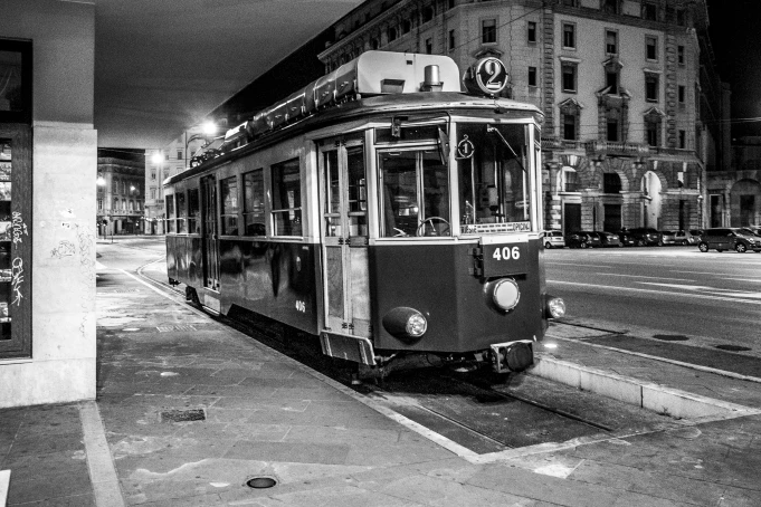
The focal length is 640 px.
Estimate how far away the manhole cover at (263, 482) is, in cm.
434.8
